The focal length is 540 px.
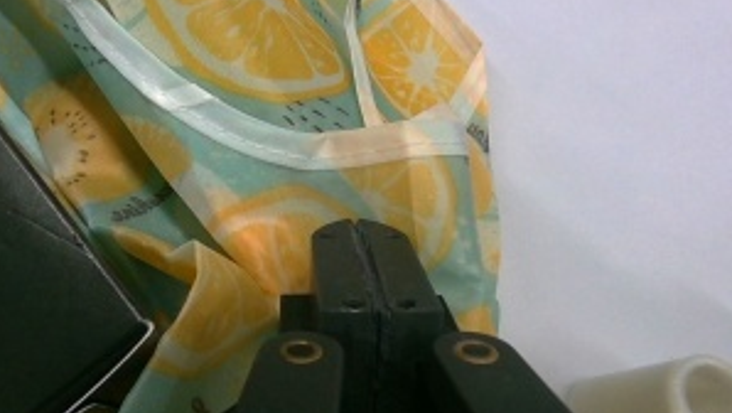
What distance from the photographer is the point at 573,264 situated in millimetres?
152

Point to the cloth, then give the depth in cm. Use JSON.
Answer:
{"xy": [244, 47], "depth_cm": 13.3}

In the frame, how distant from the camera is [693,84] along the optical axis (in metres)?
0.188

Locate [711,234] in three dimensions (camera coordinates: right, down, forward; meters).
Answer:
(0.099, 0.008, 0.165)

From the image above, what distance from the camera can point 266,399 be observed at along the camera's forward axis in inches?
2.34

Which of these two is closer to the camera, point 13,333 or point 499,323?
point 13,333

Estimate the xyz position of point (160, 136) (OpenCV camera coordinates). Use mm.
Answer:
(-40, -14, 101)

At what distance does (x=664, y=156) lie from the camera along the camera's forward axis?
0.173 meters

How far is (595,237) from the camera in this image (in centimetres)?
15.7

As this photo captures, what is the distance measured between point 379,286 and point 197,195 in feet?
0.128

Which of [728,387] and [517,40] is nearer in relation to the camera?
[728,387]

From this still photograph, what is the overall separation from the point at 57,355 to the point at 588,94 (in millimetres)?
166

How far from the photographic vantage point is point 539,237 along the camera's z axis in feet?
0.504

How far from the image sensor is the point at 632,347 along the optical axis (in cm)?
14.5

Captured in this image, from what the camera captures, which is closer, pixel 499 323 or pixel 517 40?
pixel 499 323

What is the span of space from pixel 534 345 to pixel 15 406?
0.384 ft

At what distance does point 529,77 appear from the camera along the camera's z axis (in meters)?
0.177

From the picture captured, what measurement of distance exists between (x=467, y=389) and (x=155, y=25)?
4.11 inches
